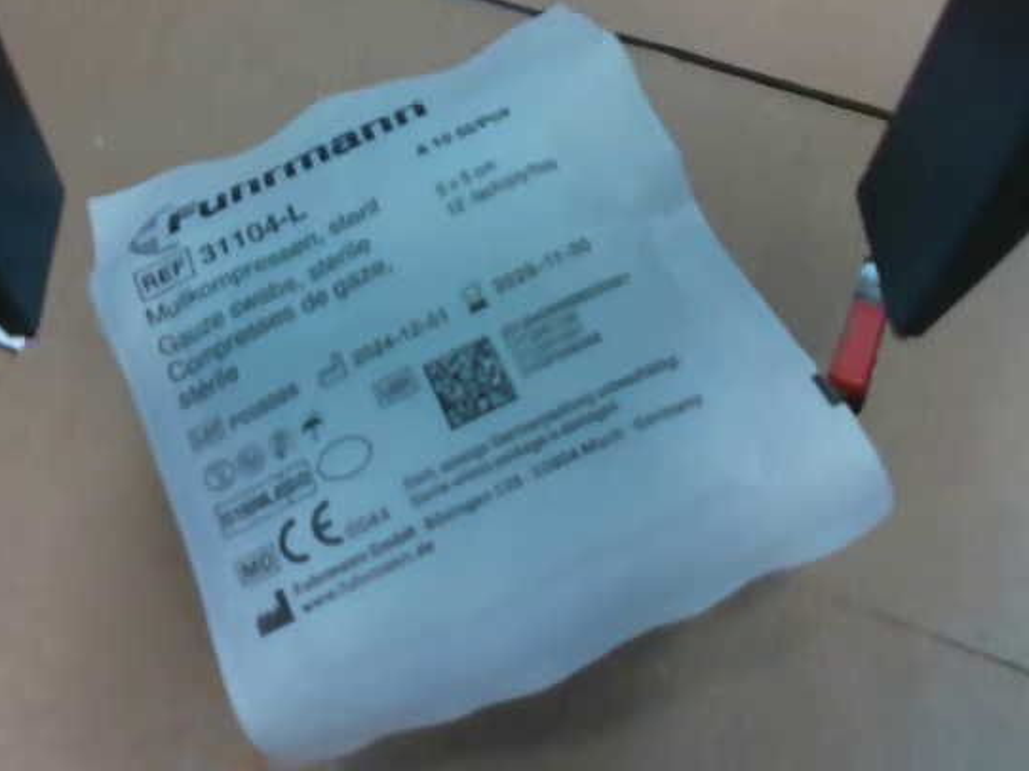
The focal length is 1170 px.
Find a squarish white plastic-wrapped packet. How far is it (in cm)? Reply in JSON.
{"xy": [482, 421], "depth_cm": 12.4}
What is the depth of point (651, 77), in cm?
18.3
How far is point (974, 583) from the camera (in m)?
0.147
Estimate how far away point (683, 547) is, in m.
0.119
